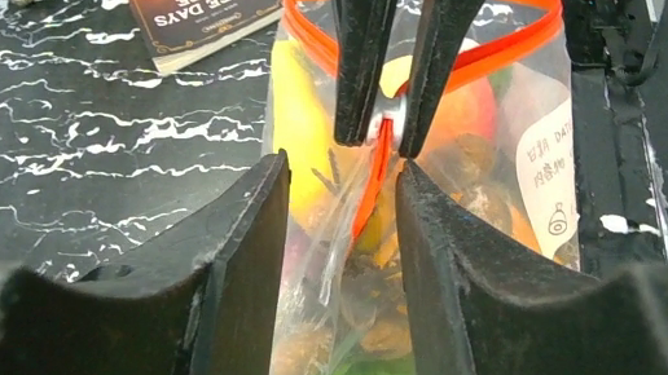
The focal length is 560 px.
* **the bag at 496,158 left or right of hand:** Right.
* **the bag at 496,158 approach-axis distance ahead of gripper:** 34 mm.
